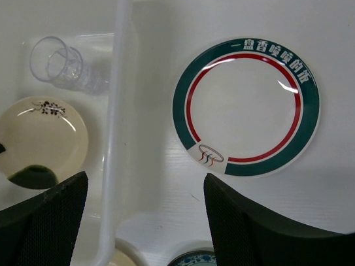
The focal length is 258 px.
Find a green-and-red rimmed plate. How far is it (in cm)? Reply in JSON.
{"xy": [247, 108], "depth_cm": 37.2}
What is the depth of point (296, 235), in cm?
6.1
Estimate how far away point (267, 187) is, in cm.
36.3
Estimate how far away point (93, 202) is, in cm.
43.8
